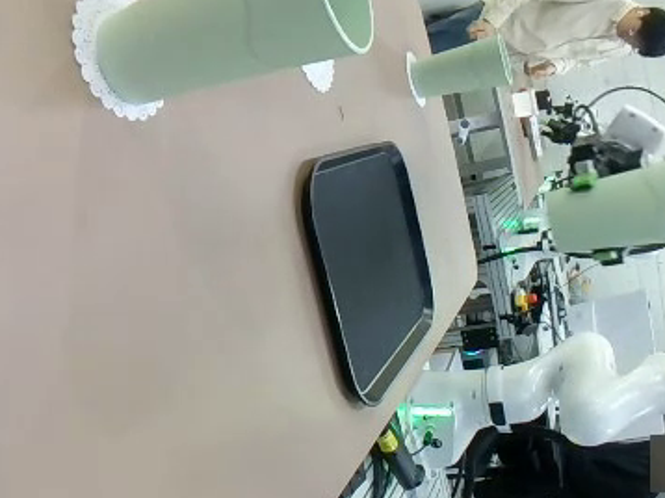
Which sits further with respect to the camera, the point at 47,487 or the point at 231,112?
the point at 231,112

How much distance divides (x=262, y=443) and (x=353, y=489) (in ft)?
1.70

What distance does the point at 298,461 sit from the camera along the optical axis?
55.0cm

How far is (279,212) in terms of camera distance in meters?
0.60

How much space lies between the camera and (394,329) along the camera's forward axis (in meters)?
0.81

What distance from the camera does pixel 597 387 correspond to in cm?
106.7

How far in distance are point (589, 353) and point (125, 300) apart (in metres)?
0.92

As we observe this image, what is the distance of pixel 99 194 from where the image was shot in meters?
0.39

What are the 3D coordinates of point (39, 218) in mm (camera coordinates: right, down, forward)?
(-158, -19, 342)

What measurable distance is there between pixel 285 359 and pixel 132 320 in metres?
0.19

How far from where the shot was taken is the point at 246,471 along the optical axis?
0.48m

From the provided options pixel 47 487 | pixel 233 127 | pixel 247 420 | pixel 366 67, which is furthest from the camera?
pixel 366 67

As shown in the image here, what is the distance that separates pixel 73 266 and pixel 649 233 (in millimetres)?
524

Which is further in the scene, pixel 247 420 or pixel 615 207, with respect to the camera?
pixel 615 207

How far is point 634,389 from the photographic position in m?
1.05

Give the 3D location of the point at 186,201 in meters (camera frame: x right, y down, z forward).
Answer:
(-0.103, -0.034, 0.471)

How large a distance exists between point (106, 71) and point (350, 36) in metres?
0.15

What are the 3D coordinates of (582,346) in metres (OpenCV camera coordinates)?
(0.437, 0.167, 1.116)

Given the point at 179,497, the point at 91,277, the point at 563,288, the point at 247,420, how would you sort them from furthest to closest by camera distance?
the point at 563,288
the point at 247,420
the point at 179,497
the point at 91,277

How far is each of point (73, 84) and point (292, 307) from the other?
0.942ft

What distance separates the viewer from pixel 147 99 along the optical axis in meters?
0.43

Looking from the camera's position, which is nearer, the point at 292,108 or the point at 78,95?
the point at 78,95

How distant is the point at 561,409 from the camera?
1.11m
